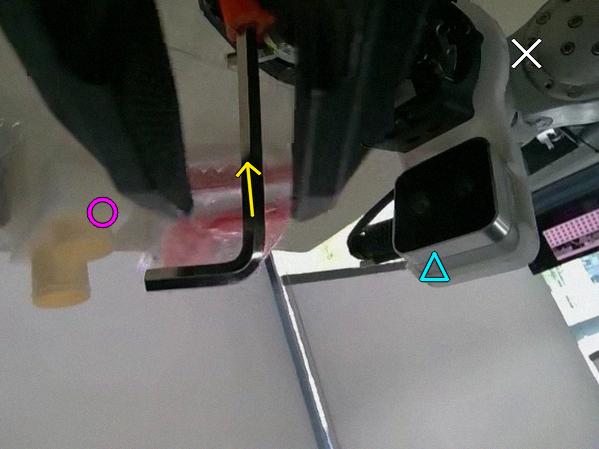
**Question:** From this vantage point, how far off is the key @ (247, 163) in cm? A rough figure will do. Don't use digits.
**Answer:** ten centimetres

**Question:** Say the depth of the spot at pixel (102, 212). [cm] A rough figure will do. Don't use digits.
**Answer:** forty-four centimetres

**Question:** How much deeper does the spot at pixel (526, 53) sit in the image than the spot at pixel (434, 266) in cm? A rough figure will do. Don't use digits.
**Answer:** four centimetres

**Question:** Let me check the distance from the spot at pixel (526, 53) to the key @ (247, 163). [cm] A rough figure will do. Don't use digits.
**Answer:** eighteen centimetres

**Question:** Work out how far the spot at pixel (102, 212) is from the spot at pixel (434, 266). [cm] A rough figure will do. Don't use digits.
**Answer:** thirty-nine centimetres

